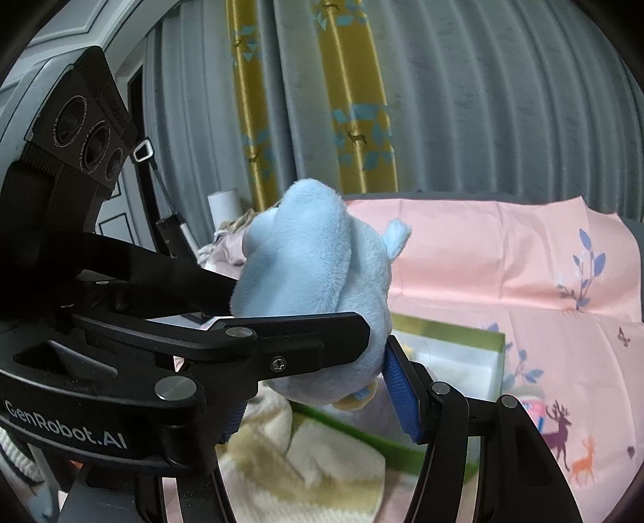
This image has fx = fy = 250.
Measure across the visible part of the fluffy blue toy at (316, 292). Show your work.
True span ≈ 6.7 cm
Edge pixels: (239, 277), (387, 307)
Span in the image = √((387 - 239)² + (307 - 277)²) = 151 px
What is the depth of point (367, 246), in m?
0.12
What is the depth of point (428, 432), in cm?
6.0
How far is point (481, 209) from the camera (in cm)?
46.4
